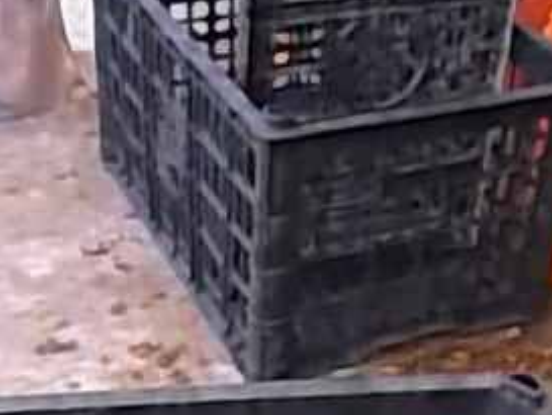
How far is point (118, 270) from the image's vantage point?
1.369 metres

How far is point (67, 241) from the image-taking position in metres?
1.400

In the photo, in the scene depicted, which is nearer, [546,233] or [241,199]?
[241,199]

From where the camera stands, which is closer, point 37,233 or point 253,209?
point 253,209

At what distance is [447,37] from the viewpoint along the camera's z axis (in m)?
1.228

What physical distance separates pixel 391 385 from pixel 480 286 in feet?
1.690

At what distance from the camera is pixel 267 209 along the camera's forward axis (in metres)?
1.119

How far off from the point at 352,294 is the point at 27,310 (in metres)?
0.331

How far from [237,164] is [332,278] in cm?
14.5

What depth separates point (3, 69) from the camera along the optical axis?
1.575 meters

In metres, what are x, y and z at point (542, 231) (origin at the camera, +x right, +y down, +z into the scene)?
(0.269, 0.024, 1.271)

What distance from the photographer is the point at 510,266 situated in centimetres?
129.7

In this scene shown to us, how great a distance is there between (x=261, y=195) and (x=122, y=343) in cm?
23.7

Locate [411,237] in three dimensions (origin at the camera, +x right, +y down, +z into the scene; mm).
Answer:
(138, 31, 1294)

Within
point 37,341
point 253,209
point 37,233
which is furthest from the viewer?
point 37,233

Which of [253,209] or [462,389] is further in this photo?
[253,209]

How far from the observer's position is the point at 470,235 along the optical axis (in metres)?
1.284

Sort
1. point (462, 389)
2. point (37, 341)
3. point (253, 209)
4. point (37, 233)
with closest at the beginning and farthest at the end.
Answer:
point (462, 389), point (253, 209), point (37, 341), point (37, 233)

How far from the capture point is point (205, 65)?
1176 millimetres

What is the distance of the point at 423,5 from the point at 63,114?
1.900 ft

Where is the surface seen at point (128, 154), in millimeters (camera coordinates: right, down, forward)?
(-163, -58, 1448)

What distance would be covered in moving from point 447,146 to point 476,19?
0.142m

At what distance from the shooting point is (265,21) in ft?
3.698
